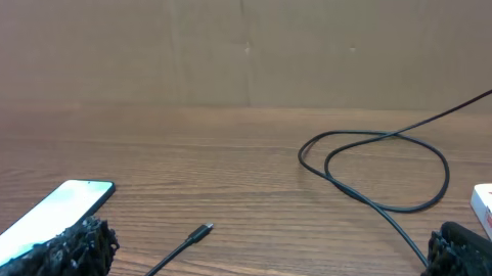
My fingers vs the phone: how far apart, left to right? 0.249m to the left
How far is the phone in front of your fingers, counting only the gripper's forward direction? ~0.254m
